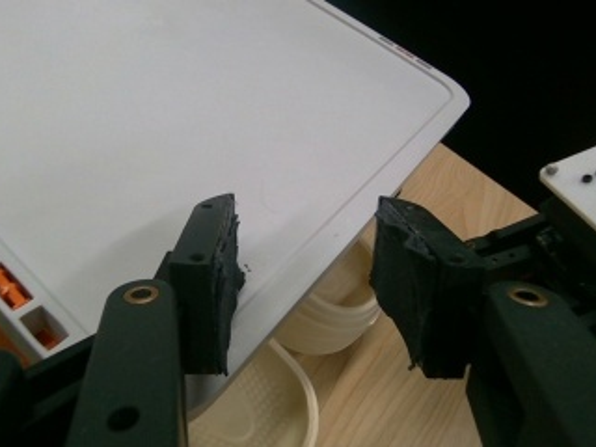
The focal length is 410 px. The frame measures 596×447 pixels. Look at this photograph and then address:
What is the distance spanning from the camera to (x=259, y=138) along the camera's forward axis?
14.2 cm

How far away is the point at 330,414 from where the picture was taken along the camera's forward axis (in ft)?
0.876

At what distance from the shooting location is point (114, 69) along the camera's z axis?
0.456 ft

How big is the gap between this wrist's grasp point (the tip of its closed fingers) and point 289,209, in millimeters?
15

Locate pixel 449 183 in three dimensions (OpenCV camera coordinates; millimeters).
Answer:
(178, -47, 493)

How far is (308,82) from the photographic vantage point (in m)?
0.175

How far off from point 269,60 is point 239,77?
0.022 metres

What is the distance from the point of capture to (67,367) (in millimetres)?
61

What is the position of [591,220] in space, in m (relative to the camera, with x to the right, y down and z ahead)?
(0.142, -0.001, 0.206)

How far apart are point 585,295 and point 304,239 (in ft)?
0.617

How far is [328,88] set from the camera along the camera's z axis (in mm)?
177

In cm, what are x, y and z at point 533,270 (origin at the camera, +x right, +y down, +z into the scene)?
(14.3, 2.9, 25.6)

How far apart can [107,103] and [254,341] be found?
9.4 centimetres

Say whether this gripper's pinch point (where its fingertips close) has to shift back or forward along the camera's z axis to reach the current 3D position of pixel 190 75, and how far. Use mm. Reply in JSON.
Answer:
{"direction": "forward", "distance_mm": 40}

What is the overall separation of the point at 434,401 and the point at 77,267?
0.935ft

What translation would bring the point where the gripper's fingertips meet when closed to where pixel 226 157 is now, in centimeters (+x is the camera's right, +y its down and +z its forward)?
(-2.5, -2.4, 1.8)

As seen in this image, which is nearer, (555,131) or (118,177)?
(118,177)

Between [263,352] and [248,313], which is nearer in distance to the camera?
[248,313]

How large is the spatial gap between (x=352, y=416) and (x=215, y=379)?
8.76 inches

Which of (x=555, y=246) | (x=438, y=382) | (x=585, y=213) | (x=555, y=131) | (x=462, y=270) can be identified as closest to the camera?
(x=462, y=270)

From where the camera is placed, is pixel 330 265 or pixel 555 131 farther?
pixel 555 131

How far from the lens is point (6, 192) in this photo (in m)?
0.095

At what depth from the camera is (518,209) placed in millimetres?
510

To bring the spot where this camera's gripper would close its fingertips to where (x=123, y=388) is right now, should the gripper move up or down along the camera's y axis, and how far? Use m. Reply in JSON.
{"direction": "down", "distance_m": 0.018}

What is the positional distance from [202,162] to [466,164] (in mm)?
479

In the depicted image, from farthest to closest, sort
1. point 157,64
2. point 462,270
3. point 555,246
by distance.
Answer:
1. point 555,246
2. point 157,64
3. point 462,270

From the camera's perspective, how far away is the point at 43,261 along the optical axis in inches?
3.46
